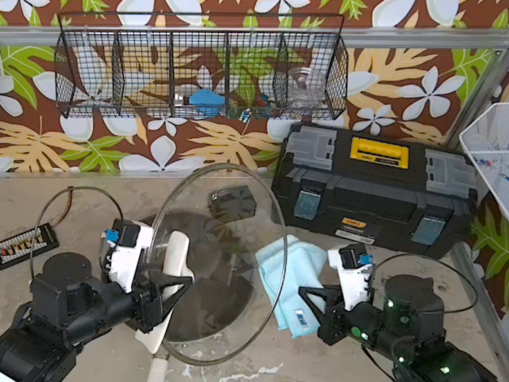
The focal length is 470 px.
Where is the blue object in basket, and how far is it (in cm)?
(208, 102), 96.4 cm
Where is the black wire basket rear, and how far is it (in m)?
(153, 64), 1.003 m
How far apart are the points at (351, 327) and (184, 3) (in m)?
0.669
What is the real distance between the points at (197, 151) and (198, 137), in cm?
4.6
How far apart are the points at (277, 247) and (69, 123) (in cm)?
63.1
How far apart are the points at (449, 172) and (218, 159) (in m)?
0.532
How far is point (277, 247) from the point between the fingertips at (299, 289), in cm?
7.8
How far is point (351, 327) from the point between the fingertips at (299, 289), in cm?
12.0
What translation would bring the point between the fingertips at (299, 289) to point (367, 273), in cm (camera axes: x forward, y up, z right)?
-10.8, 3.8, 7.1
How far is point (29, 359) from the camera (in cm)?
53.3
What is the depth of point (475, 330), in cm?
96.4
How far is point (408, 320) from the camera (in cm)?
59.2
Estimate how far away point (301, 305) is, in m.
0.985
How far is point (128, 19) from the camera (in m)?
0.944
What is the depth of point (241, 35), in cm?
93.4
